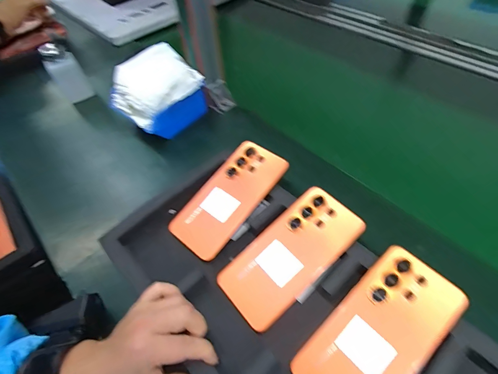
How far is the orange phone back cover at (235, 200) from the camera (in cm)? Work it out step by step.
Edge pixels: (268, 150), (186, 247)
True size ≈ 16.9 cm
Size in pixels = √((268 - 186)² + (247 - 150)²) = 127 px
Focal length ≈ 290 px
Distance from the camera = focal length × true size / size in pixels = 290 × 16.9 / 127 = 38.6 cm
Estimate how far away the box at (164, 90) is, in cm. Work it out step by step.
Edge pixels: (125, 60), (192, 123)
True size ≈ 15.8 cm
Size in pixels = √((192 - 125)² + (123 - 60)²) = 92 px
Distance from the camera = focal length × true size / size in pixels = 290 × 15.8 / 92 = 49.8 cm
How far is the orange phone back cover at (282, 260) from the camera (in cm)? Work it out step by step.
Edge pixels: (235, 307), (343, 204)
True size ≈ 17.1 cm
Size in pixels = √((343 - 235)² + (307 - 204)²) = 149 px
Distance from the camera = focal length × true size / size in pixels = 290 × 17.1 / 149 = 33.3 cm
